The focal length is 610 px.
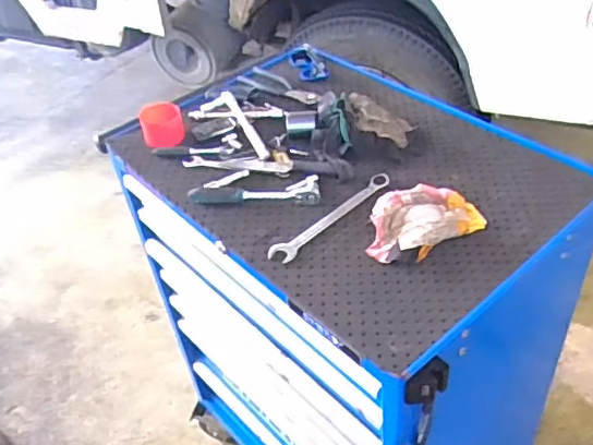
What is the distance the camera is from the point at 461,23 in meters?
1.70

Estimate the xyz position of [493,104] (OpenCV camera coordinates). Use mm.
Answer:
(593, -356, 1817)

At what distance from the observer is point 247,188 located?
3.047 feet

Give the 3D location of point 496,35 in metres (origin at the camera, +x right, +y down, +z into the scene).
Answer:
(0.558, -0.522, 1.682)

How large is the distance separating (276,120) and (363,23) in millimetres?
1120

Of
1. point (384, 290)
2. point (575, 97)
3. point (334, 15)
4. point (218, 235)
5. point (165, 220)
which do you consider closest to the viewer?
point (384, 290)

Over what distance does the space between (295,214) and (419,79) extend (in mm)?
1246

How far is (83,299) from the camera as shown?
225.9 cm

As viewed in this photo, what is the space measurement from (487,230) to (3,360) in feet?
5.65

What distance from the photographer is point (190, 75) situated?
2.28 m

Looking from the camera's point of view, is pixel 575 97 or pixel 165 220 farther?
pixel 575 97

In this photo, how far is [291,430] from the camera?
1.16m

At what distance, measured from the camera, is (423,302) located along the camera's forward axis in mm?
743

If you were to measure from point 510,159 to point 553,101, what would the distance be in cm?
90.6

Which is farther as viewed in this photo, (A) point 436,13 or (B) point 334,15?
(B) point 334,15

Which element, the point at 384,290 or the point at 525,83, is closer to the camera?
the point at 384,290

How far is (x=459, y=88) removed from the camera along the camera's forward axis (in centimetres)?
184.6

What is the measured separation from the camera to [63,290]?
2329 mm

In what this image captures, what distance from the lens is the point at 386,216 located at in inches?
32.64

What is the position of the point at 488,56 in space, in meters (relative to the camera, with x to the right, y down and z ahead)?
(0.555, -0.479, 1.739)

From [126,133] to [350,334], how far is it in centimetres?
56.9

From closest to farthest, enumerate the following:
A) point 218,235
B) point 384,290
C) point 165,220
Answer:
point 384,290, point 218,235, point 165,220

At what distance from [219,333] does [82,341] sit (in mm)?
1026
